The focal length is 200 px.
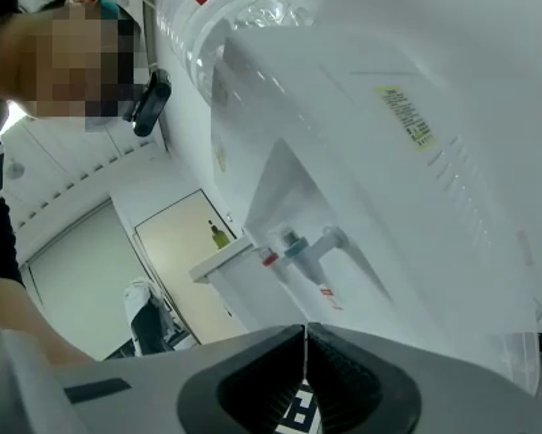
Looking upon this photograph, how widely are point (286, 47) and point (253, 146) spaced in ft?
0.267

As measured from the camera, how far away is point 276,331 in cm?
9.2

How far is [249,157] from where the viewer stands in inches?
7.19

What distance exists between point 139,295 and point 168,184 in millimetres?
1397

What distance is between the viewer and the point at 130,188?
2.334 m

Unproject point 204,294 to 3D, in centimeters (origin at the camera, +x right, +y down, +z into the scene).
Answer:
(-68.0, 76.4, 190.4)

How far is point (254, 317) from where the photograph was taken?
0.728m

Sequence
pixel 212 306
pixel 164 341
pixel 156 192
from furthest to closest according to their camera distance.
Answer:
pixel 156 192
pixel 212 306
pixel 164 341

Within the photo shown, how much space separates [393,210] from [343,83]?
3.97 inches

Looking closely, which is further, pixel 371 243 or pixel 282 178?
pixel 282 178

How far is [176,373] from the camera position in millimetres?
56

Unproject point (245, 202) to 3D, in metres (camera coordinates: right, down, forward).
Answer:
(-0.033, -0.019, 0.259)

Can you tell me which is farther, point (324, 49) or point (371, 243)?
point (324, 49)

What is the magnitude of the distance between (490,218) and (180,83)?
1.741 meters

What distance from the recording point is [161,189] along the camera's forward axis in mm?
2367

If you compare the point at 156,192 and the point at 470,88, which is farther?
the point at 156,192

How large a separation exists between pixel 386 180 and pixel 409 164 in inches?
1.33

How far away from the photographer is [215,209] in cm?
226.4

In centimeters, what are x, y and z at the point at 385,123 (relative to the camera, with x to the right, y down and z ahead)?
(8.3, -7.1, 12.4)

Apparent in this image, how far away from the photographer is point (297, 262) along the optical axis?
0.173 metres

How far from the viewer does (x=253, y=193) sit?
0.219 metres

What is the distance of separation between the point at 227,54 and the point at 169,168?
275.9cm

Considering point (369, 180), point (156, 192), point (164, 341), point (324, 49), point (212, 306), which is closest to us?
point (369, 180)
